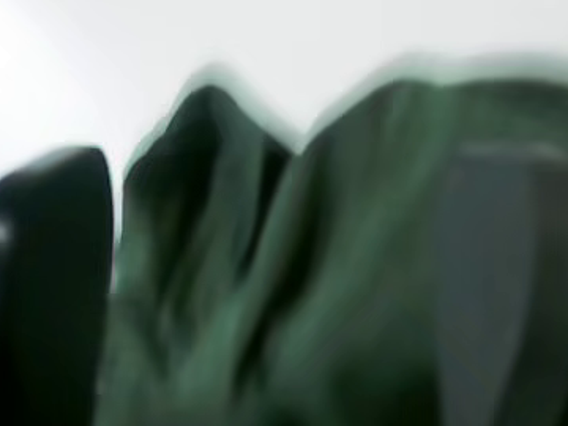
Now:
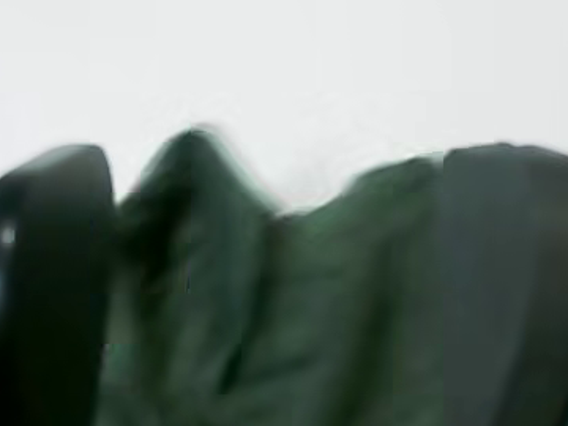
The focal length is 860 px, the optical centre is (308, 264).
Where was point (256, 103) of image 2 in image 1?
[315, 45]
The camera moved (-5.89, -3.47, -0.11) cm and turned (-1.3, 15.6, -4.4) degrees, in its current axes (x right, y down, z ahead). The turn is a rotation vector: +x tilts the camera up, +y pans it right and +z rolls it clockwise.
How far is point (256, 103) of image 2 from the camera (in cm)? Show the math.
Match in image 1: (315, 45)
Lens distortion: small
Corrected for the turn = (315, 45) rotated by (1.3, -15.6, 4.4) degrees = (94, 8)
Parallax in x = 94 - 256 = -162 px
Pixels from centre = 94 - 308 = -214 px
Depth = (focal length * move right - pixels from centre * move ahead) / parallax = (860 * (-5.89) - (-214) * (-0.11)) / (-162) = (-5065.4 - 23.54) / (-162) = -5088.94 / (-162) = 31.4 cm
